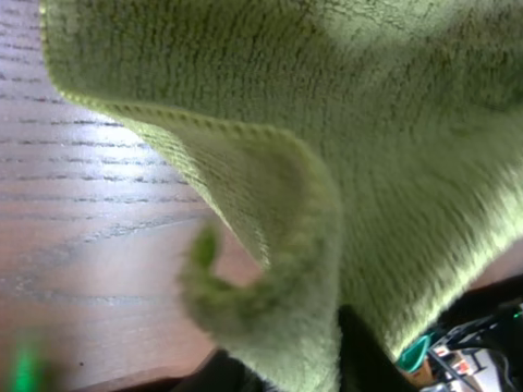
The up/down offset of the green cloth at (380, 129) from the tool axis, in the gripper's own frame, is 3cm up.
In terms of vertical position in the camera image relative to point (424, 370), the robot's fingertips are further up.
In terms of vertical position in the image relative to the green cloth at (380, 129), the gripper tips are further down.
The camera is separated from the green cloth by 14cm.
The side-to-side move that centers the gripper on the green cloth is 3cm right.
